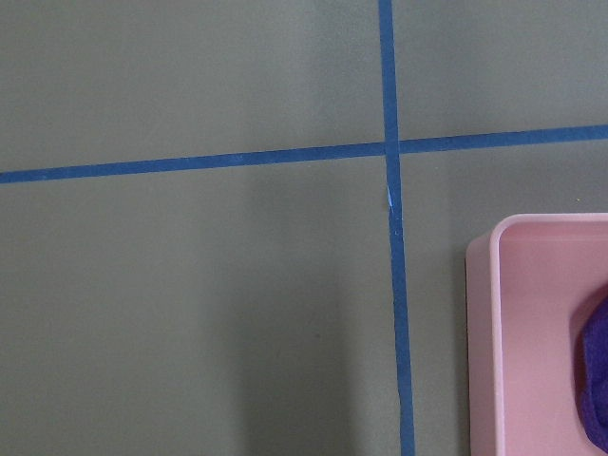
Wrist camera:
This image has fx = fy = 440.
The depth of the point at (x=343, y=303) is 33.5 cm.
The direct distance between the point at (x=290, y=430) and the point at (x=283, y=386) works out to 3.4 cm.
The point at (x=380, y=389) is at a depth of 32.8 cm.
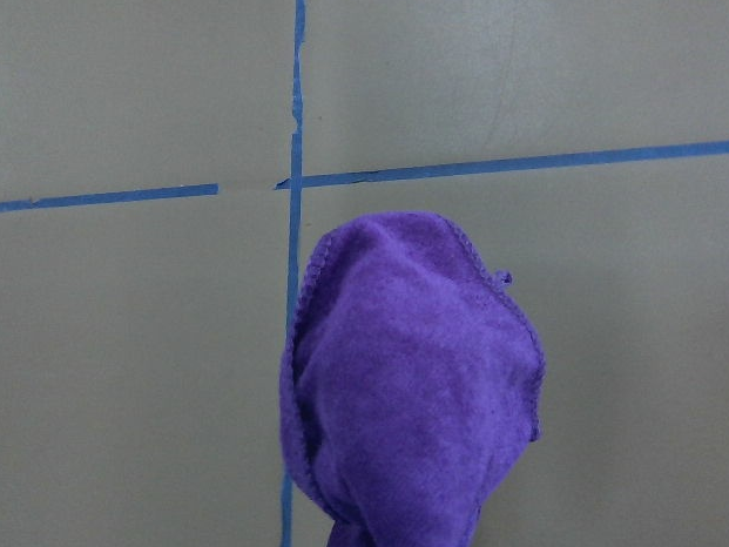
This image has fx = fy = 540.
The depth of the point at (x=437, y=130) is 45.5 cm.
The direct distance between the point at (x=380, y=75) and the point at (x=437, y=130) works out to 7.3 cm.
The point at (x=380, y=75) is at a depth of 47.4 cm.
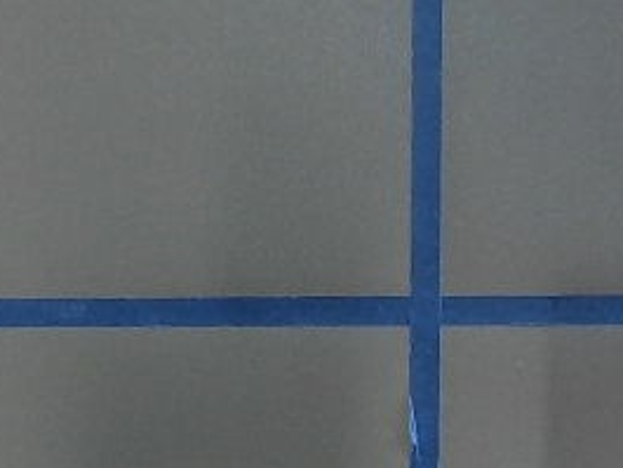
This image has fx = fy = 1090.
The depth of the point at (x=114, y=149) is 38.9 cm.
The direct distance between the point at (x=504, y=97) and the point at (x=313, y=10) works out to 7.3 cm.
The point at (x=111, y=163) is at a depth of 38.8 cm.
